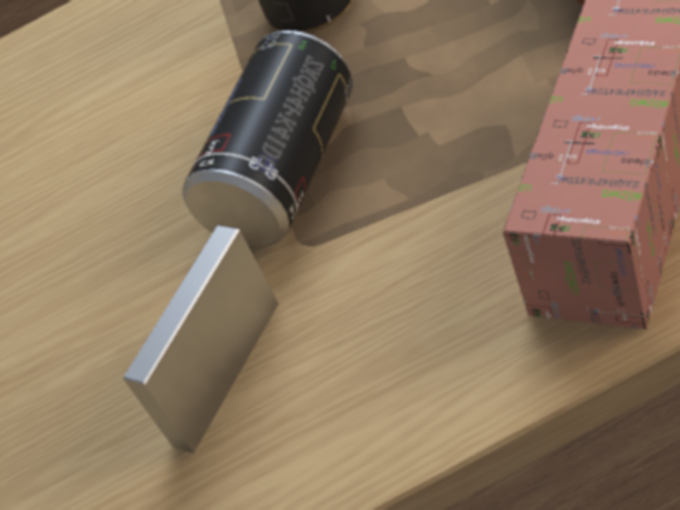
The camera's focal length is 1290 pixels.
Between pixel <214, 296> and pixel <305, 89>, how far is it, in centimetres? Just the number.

15.2

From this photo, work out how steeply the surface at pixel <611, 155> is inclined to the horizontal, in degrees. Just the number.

0

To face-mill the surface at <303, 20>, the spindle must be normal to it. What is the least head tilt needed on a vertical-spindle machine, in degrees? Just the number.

90

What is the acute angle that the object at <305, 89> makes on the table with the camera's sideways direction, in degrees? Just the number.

70

